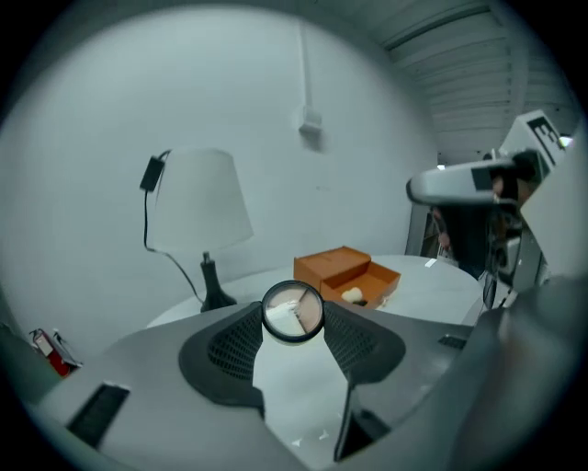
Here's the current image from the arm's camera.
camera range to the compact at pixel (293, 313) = 9.4 centimeters
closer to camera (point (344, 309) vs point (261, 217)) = Point (344, 309)
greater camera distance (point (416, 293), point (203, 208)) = Point (416, 293)
